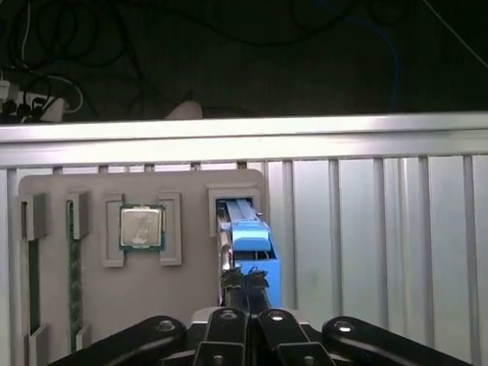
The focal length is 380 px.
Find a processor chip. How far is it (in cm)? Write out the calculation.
Position in the image: (141, 221)
Endpoints: (141, 205), (141, 249)
Size in pixels = 249 - 205 = 44 px
True size ≈ 3.5 cm
Depth = focal length · true size / size in pixels = 380 · 3.5 / 44 = 30.2 cm
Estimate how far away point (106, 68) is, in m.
1.145
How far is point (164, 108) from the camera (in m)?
1.145
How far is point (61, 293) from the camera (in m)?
0.316
